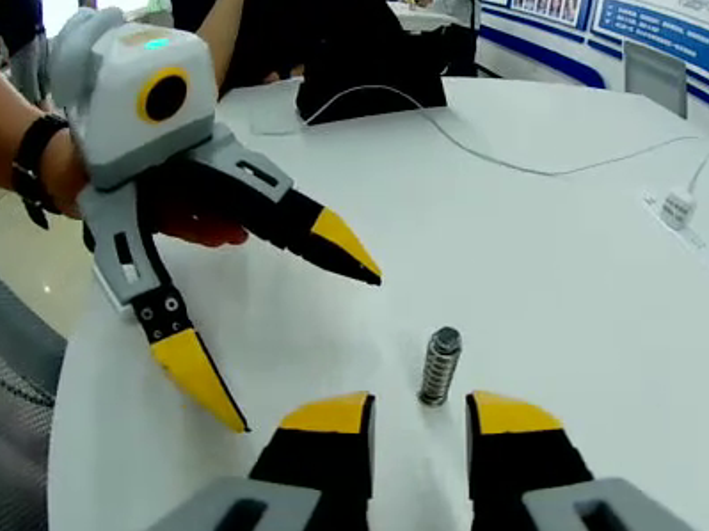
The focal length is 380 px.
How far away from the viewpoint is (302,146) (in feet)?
1.414

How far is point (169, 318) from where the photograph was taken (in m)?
0.141

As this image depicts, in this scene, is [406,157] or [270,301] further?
[406,157]

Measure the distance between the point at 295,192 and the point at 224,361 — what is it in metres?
0.113

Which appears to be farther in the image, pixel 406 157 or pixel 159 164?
pixel 406 157

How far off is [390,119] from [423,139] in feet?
0.249

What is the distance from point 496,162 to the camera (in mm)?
404

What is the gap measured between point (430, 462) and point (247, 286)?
0.170 m

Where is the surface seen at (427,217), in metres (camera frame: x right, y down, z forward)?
(0.064, -0.042, 0.326)

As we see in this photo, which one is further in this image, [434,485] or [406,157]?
[406,157]

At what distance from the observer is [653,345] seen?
0.676ft

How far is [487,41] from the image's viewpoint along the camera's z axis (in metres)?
3.297

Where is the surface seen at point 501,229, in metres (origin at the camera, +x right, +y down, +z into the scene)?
(0.129, -0.030, 0.311)

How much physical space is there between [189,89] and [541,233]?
0.296 m

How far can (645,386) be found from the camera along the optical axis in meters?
0.184

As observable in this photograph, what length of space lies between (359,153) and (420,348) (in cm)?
26.3

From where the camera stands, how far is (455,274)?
0.273m

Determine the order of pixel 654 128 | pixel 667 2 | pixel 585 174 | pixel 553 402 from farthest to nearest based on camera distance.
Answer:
pixel 667 2 → pixel 654 128 → pixel 585 174 → pixel 553 402

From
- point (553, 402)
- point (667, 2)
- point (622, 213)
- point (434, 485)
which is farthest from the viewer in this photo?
point (667, 2)

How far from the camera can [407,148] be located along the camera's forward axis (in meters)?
0.426

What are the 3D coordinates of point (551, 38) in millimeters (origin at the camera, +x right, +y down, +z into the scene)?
(1577, -1871, 2361)

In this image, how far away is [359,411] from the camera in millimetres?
103

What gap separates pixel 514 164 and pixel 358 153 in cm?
18.6
